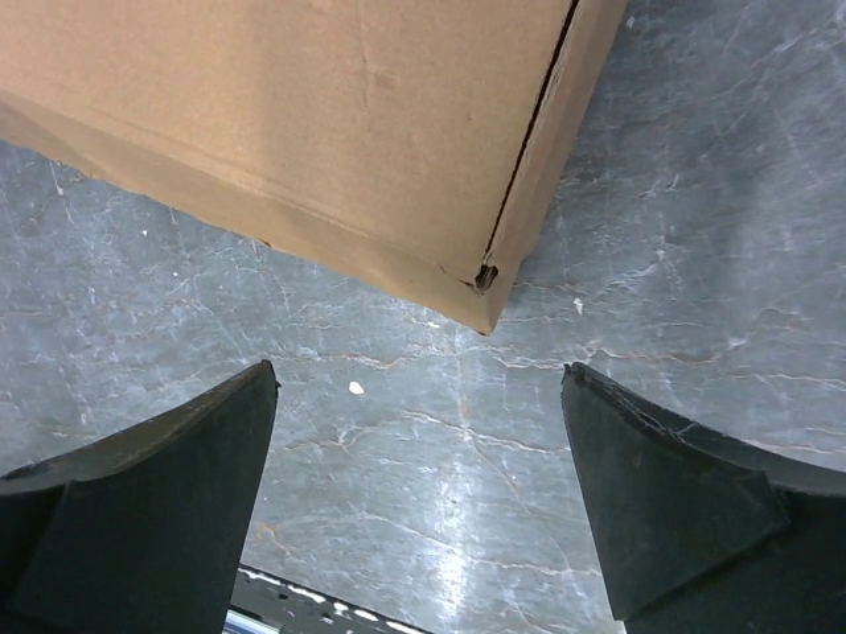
The photo places the cardboard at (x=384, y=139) at a depth of 13.0 centimeters.
Measured left/right from the fingertips, the cardboard sits 0.8 centimeters to the left.
